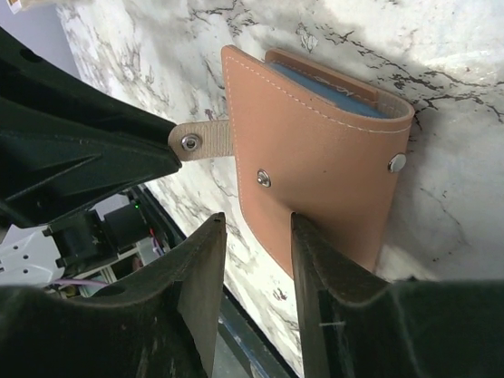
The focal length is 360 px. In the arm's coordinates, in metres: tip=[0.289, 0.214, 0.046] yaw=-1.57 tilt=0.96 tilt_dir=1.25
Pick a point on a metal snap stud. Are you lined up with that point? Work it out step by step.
Metal snap stud: pixel (397, 163)
Spot straight below the gripper: (279, 210)
Error right in the picture ≈ 0.043 m
Error up in the picture ≈ 0.041 m
Picture right, in the arm's axes = (cos(yaw), sin(yaw)) = (cos(-1.57), sin(-1.57)) = (0.001, -1.000)
Picture up, in the arm's axes = (-sin(yaw), cos(yaw)) = (1.000, 0.001)
Move = error right * picture right + error up * picture up = 0.043 * (0.001, -1.000) + 0.041 * (1.000, 0.001) = (0.041, -0.043) m
Goal = tip + move = (0.289, 0.214) + (0.041, -0.043) = (0.330, 0.171) m
Length of the move = sqrt(0.041^2 + (-0.043)^2) = 0.059 m
Lined up (within 0.02 m)? 0.059 >= 0.02, so no
